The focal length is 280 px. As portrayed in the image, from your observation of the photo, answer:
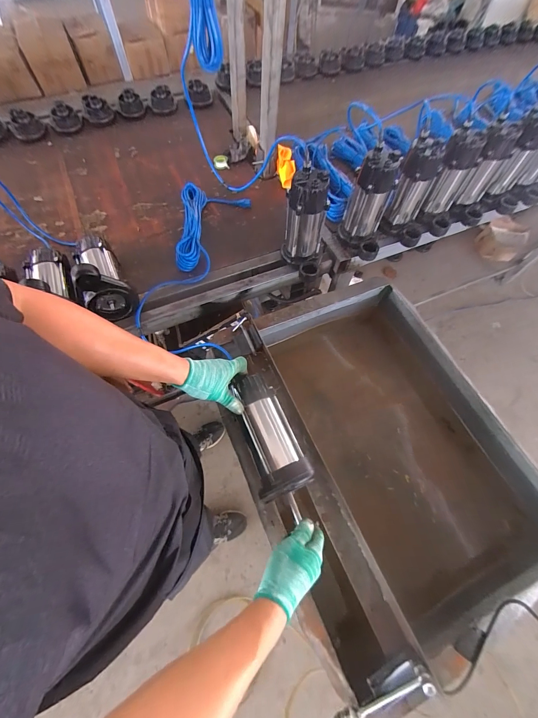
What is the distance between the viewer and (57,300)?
0.37 meters

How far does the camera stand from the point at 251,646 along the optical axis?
327mm

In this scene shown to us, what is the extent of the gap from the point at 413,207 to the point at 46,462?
3.280 feet

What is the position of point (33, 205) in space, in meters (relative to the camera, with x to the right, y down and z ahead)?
(-0.773, -0.502, 0.918)

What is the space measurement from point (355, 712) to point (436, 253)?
2.07m

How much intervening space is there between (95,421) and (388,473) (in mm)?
743

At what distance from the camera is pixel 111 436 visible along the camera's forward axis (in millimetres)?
289

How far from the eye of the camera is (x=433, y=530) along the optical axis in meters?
0.69

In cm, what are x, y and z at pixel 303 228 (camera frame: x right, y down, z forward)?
(9.5, -35.4, 76.1)

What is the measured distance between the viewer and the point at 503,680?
101.1 cm

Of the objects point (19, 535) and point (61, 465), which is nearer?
point (19, 535)

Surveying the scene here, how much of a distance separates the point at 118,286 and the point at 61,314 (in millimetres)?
324

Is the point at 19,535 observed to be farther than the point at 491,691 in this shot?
No

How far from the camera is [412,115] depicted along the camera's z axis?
113.7 cm

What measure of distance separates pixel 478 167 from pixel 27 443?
3.669ft

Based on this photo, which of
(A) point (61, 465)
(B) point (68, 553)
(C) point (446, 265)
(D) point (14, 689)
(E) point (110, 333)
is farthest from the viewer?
(C) point (446, 265)

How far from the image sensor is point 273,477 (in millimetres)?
489

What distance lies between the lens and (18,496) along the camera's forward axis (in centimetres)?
18.7

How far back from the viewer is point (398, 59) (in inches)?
53.03

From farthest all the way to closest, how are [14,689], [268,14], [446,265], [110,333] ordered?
[446,265]
[268,14]
[110,333]
[14,689]

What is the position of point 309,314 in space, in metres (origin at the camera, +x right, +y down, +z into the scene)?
(0.113, -0.121, 0.771)

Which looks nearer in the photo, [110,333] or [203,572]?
[110,333]

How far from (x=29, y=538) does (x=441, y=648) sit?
2.097ft
